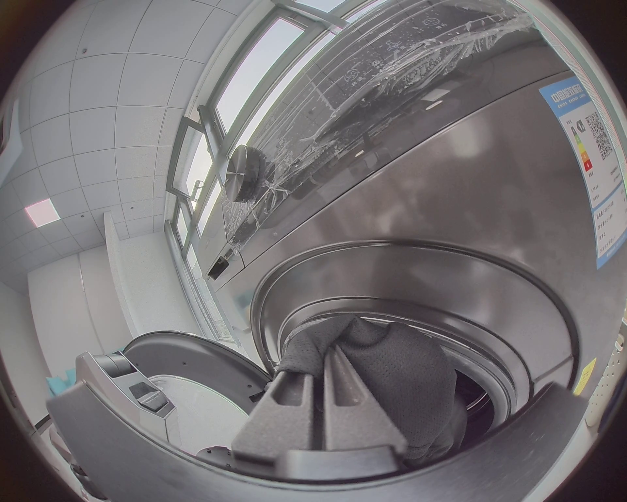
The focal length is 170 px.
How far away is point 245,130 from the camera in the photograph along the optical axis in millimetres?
1207

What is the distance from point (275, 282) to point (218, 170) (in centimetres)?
166.4

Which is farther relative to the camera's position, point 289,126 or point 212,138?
point 212,138

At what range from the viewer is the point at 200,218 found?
2.19 m

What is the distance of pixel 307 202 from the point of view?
12.5 centimetres

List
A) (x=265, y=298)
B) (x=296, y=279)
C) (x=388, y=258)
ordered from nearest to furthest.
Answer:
(x=388, y=258) < (x=296, y=279) < (x=265, y=298)

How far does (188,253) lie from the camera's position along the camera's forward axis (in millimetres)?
2774

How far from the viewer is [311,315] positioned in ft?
0.59

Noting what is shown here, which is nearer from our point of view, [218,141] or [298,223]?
[298,223]

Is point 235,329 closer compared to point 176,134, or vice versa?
point 235,329

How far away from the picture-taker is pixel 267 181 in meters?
0.14

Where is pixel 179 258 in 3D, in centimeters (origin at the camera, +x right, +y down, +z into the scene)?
(-257.3, 14.7, 271.0)

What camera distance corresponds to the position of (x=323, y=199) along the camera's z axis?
116mm

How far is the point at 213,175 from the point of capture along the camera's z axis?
1630 mm

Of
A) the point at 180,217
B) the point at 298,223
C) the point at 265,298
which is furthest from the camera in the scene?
the point at 180,217

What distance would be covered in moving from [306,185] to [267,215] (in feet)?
0.18

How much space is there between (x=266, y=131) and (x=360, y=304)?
0.577ft

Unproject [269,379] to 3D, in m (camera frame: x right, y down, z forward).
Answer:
(-0.086, 0.248, 0.272)

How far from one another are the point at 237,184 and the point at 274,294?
0.14m

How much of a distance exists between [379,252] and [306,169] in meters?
0.08

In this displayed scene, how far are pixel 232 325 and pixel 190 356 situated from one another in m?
0.11

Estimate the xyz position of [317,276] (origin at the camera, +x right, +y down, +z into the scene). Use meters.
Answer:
(0.003, 0.024, 0.157)

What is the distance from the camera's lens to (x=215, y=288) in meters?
0.33
